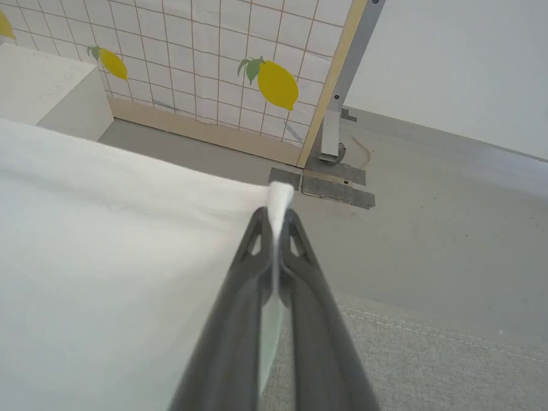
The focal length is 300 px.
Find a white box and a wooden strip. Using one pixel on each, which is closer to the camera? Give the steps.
White box: pixel (31, 87), depth ≈ 56.4 cm
Wooden strip: pixel (143, 115), depth ≈ 70.9 cm
Compare the depths: 56.4 < 70.9
Closer: white box
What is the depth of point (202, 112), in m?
0.661
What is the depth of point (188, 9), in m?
0.495
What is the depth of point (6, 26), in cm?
59.9
